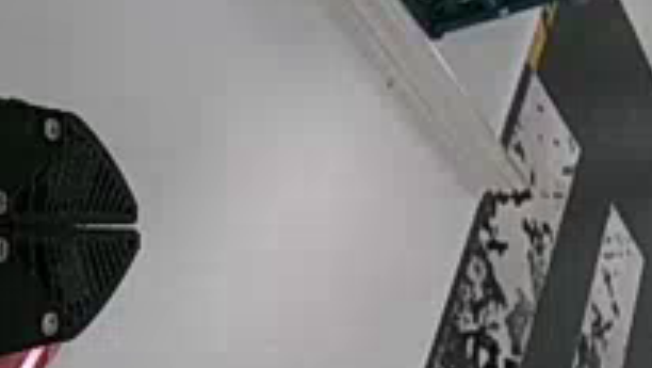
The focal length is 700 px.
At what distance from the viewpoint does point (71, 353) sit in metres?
0.321

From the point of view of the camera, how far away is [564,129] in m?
2.413

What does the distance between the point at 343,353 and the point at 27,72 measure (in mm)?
253

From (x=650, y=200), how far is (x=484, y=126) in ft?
9.111

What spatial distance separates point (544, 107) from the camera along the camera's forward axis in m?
2.318

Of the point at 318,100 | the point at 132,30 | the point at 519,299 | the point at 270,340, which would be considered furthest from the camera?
the point at 519,299

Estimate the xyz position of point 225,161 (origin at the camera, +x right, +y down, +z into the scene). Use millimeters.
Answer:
(-57, -12, 397)

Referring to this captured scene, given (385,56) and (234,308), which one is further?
(385,56)

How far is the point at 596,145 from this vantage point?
2602mm

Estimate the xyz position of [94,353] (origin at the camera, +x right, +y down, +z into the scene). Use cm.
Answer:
(-10.9, 8.1, 32.9)

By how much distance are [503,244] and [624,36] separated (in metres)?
1.383

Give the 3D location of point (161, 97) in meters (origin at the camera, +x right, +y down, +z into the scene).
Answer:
(-0.086, -0.045, 0.372)

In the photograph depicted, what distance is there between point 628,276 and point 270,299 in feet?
8.714

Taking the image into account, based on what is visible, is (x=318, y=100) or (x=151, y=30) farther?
(x=318, y=100)

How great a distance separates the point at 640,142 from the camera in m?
2.942

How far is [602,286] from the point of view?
2.554 m

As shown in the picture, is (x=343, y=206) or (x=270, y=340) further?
(x=343, y=206)

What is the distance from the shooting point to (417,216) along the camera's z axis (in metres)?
0.520

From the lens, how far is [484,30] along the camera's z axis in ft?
2.028

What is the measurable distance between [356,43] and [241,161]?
13.7 centimetres

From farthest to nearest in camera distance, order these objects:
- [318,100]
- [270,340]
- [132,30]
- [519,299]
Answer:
[519,299], [318,100], [270,340], [132,30]

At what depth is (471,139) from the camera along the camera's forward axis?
21.14 inches

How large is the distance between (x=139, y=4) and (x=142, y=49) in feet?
0.077
